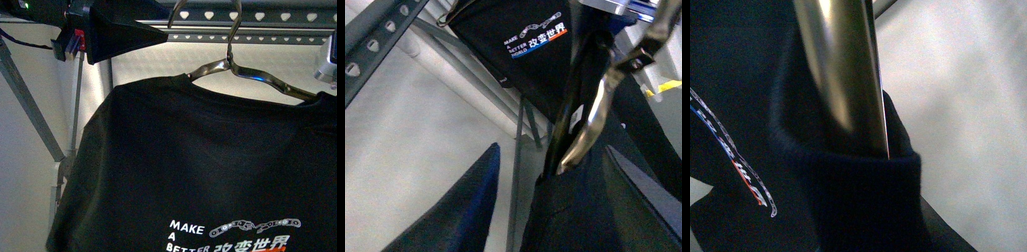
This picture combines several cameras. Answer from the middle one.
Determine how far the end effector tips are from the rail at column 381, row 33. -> 37.8 centimeters
